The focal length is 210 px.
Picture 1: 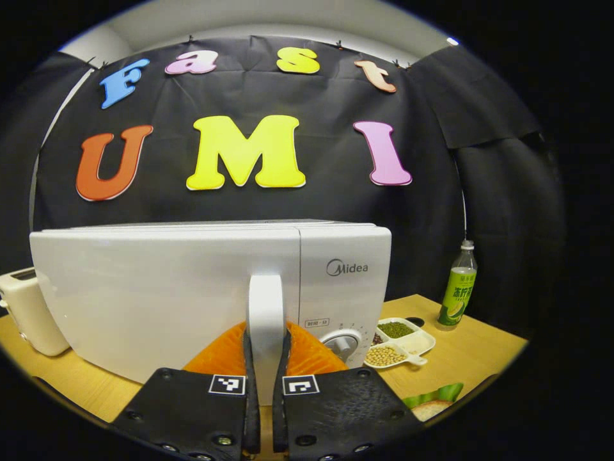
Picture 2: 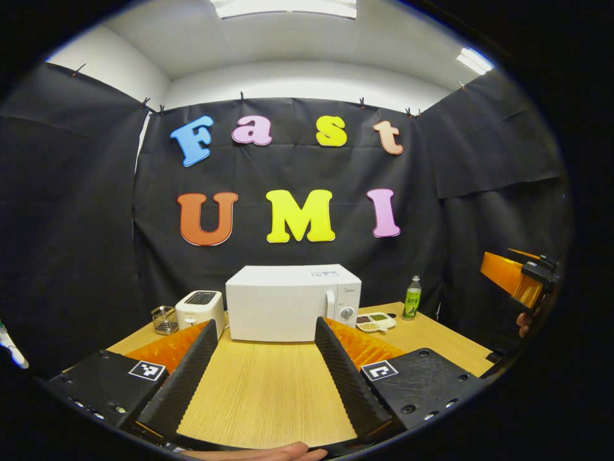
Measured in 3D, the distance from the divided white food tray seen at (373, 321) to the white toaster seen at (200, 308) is 0.623 m.
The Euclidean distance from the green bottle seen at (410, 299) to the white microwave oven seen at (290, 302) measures 0.481 m.
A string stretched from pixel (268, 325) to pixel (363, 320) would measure 0.385 m.
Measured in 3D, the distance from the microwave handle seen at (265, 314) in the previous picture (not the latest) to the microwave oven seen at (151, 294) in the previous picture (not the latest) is 0.087 m.
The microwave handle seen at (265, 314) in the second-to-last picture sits 0.107 m from the camera.
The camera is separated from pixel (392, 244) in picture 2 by 1.039 m.
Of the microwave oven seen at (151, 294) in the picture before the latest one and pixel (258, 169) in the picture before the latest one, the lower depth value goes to the microwave oven seen at (151, 294) in the picture before the latest one.
